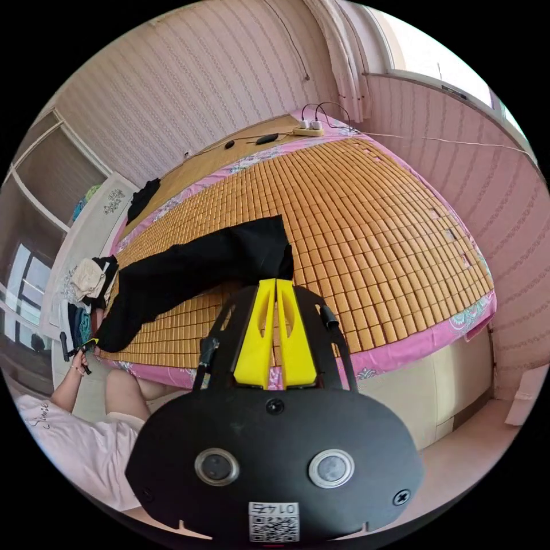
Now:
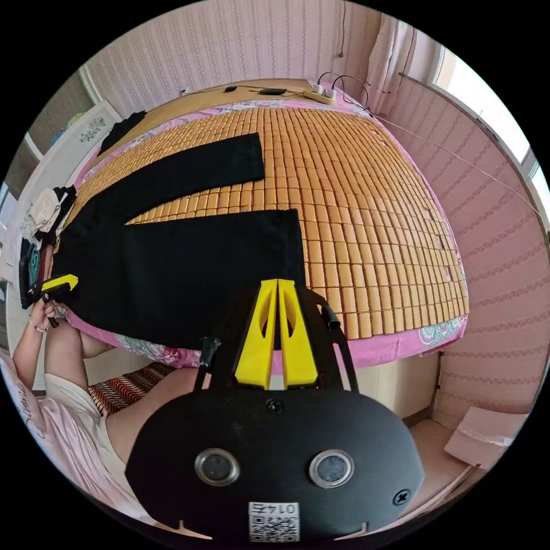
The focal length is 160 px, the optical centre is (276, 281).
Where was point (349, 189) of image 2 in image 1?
[361, 220]
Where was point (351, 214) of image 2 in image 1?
[368, 242]
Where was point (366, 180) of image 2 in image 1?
[374, 205]
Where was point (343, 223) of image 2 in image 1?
[364, 252]
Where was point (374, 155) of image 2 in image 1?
[372, 176]
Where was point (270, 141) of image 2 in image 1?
[285, 194]
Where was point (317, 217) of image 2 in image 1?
[342, 254]
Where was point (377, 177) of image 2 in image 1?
[382, 198]
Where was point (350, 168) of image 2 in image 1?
[357, 199]
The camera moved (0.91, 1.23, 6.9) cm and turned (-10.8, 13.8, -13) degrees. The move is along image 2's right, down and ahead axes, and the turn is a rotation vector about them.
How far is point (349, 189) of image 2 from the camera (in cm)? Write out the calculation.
Match in image 1: (361, 220)
Lens distortion: too large to triangulate
Depth by eye ≈ 23.8 cm
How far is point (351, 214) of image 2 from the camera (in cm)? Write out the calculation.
Match in image 1: (368, 242)
Lens distortion: too large to triangulate
Depth by eye ≈ 22.6 cm
